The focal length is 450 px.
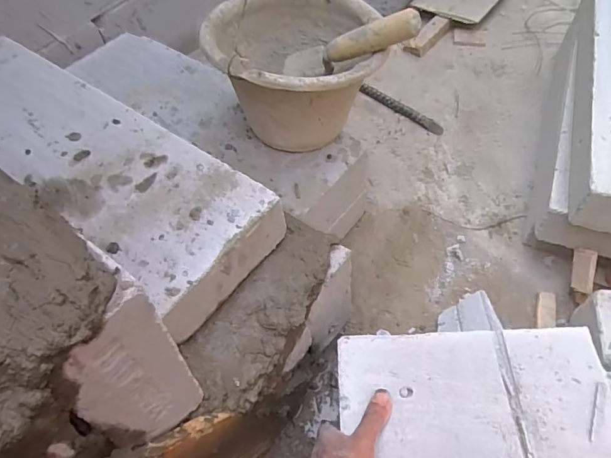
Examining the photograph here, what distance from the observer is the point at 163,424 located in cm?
38.5

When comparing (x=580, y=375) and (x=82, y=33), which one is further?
(x=82, y=33)

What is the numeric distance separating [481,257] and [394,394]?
0.385m

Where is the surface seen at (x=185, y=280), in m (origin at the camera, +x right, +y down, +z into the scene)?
(-0.120, 0.052, 0.454)

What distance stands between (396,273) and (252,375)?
0.376 m

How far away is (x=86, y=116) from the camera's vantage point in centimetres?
61.8

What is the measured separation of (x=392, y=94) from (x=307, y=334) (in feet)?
2.326

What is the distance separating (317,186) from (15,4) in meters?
0.660

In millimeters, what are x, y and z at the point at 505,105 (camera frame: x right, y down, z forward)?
(458, -283, 1030)

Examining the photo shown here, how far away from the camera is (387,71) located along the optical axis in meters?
1.118

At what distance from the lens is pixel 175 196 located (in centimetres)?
51.9

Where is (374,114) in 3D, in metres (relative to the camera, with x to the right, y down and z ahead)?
(0.160, -0.267, 1.046)

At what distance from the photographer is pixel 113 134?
0.593 meters

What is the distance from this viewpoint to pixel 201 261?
466 mm

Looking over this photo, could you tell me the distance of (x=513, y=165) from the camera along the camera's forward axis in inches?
35.89

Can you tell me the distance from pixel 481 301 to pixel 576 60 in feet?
1.707

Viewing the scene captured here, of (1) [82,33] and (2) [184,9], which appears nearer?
(1) [82,33]

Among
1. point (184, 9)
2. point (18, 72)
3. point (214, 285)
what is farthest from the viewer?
point (184, 9)

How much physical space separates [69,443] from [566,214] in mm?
652

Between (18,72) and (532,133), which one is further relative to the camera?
(532,133)

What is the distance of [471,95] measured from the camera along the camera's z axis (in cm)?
106.6

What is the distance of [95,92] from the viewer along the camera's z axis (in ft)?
2.102

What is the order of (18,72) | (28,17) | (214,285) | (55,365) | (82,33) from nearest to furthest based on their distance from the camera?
(55,365)
(214,285)
(18,72)
(28,17)
(82,33)
